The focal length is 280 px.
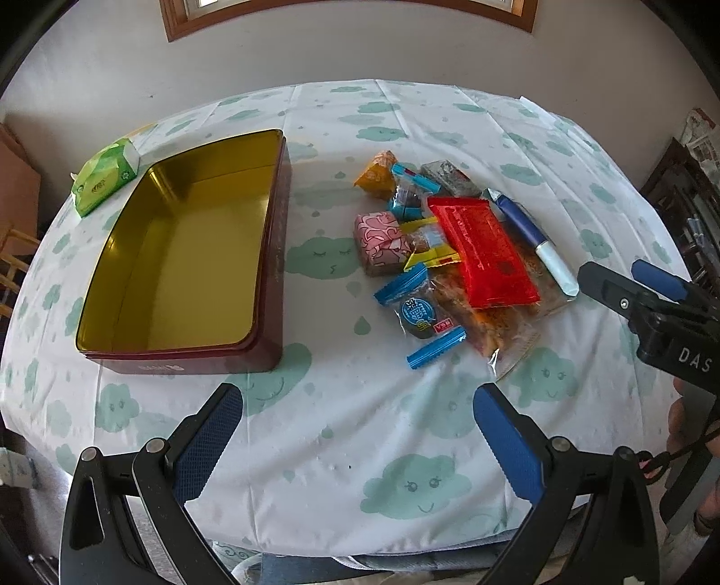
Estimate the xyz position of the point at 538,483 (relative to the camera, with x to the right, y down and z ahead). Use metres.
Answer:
(0.048, 0.047, 0.051)

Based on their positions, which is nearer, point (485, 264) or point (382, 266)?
point (485, 264)

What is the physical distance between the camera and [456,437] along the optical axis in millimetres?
159

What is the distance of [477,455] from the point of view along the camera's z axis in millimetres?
152

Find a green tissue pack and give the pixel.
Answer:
(105, 176)

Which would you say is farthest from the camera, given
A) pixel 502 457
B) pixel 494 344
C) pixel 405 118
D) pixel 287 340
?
pixel 405 118

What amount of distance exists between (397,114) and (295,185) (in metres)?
0.227

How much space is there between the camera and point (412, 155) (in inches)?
11.51

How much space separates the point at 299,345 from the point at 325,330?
22 mm

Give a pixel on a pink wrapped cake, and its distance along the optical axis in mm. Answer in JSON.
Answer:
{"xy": [382, 241], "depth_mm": 196}

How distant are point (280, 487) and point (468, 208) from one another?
252 millimetres

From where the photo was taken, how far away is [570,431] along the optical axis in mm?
151

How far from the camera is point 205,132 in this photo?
1.155 feet

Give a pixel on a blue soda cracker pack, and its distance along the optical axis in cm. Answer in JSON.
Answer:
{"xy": [536, 243], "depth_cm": 19.4}

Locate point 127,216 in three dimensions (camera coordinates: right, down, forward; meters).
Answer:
(-0.234, -0.091, 0.198)

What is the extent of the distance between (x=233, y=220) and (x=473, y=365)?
0.249 m

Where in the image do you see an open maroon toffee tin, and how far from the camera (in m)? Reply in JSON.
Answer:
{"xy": [188, 252], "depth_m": 0.229}

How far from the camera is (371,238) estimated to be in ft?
0.652

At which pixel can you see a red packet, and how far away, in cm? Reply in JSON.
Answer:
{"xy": [483, 252], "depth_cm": 18.6}

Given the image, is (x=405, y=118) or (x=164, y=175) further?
(x=405, y=118)

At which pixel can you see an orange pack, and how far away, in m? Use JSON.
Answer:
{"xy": [378, 173], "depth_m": 0.227}

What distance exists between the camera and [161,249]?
0.233 metres

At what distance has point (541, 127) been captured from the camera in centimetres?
38.5
